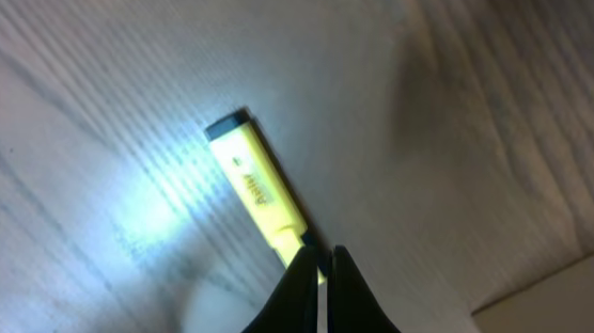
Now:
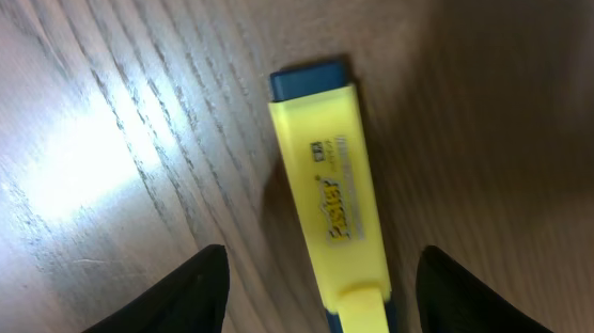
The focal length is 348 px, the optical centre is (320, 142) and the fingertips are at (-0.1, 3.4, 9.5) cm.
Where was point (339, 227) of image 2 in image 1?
[259, 198]
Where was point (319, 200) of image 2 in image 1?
[245, 186]
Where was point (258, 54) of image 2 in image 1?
[200, 119]
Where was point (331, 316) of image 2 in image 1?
[274, 250]
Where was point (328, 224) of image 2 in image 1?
[254, 198]
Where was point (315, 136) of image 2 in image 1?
[232, 153]
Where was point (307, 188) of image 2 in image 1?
[237, 181]
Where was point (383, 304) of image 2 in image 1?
[299, 237]
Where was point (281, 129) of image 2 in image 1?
[216, 154]
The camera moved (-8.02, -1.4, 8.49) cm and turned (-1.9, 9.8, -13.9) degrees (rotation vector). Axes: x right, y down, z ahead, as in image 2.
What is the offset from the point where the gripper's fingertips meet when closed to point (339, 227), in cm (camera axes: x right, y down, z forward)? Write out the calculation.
Match in image 1: (259, 198)
Lens distortion: small
Without the rotation = (259, 198) rotated by (1.9, -9.8, 13.9) degrees = (185, 164)
Shift in x = 185 - 339 = -154 px
Pixels from centre = 185 - 320 = -135 px
Depth = (focal length * move right - pixels from centre * move ahead) / shift = (348 * (-8.02) - (-135) * 8.49) / (-154) = (-2790.96 - (-1146.15)) / (-154) = -1644.81 / (-154) = 10.7 cm
Right of the camera = (x - centre x) * depth / focal length = (339 - 320) * 10.7 / 348 = 0.6 cm
Down from the camera = (y - centre y) * depth / focal length = (227 - 142) * 10.7 / 348 = 2.6 cm
From the fingertips = (right, down, depth) - fingertips = (0.6, 2.6, 10.7) - (-0.1, 3.4, 9.5) = (0.7, -0.8, 1.2) cm
Between the fingers? maybe
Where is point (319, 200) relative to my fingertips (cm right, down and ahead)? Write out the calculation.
Match in image 1: (245, 186)
Lens distortion: small
Without the rotation = (245, 186) rotated by (1.9, -9.8, 13.9) degrees = (173, 149)
Shift in x = 173 - 319 = -146 px
Pixels from centre = 173 - 320 = -147 px
Depth = (focal length * move right - pixels from centre * move ahead) / shift = (348 * (-8.02) - (-147) * 8.49) / (-146) = (-2790.96 - (-1248.03)) / (-146) = -1542.93 / (-146) = 10.6 cm
Right of the camera = (x - centre x) * depth / focal length = (319 - 320) * 10.6 / 348 = 0.0 cm
Down from the camera = (y - centre y) * depth / focal length = (200 - 142) * 10.6 / 348 = 1.8 cm
From the fingertips = (right, down, depth) - fingertips = (0.0, 1.8, 10.6) - (-0.1, 3.4, 9.5) = (0.1, -1.6, 1.1) cm
Between the fingers? no
